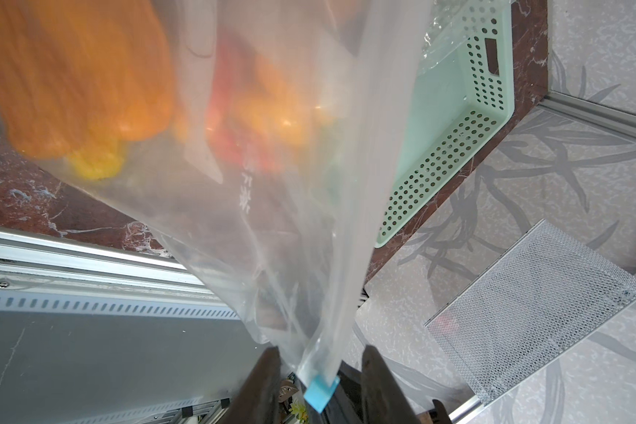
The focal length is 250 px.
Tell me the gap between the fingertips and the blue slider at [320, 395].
21 millimeters

